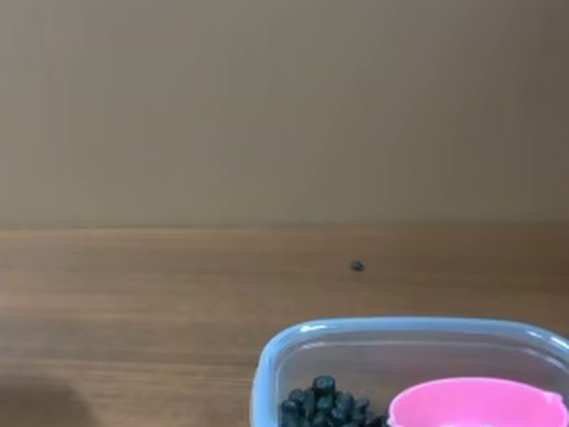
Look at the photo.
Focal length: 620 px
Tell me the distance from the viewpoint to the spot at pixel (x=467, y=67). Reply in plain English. 58.5 cm, roughly.
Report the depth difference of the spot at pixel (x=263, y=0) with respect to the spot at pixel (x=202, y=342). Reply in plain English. The spot at pixel (x=263, y=0) is farther by 11.0 cm.
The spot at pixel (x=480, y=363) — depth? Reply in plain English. The depth is 33.7 cm.
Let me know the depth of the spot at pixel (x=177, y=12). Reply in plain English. Roughly 55.5 cm.
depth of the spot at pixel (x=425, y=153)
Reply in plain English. 61.4 cm, roughly.
